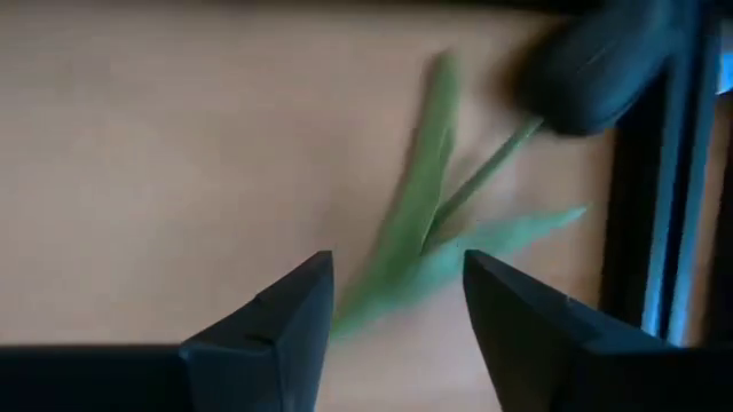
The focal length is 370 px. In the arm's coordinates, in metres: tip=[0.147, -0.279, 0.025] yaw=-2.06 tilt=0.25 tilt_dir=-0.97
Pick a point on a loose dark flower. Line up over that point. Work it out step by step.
Loose dark flower: pixel (586, 78)
Going straight down, the gripper lands at: (383, 243)
Offset right in the picture ≈ 0.063 m
Offset up in the picture ≈ 0.057 m
Picture right, in the arm's axes = (cos(yaw), sin(yaw)) = (cos(-2.06), sin(-2.06)) = (-0.470, -0.883)
Picture up, in the arm's axes = (-sin(yaw), cos(yaw)) = (0.883, -0.470)
Move = offset right × picture right + offset up × picture up = 0.063 × (-0.470, -0.883) + 0.057 × (0.883, -0.470) = (0.021, -0.082) m
Target = tip + move = (0.147, -0.279) + (0.021, -0.082) = (0.168, -0.361) m
Length of the move = √(0.021² + (-0.082)²) = 0.085 m
Lined up before the move (within 0.02 m)? 0.085 ≥ 0.02, so no
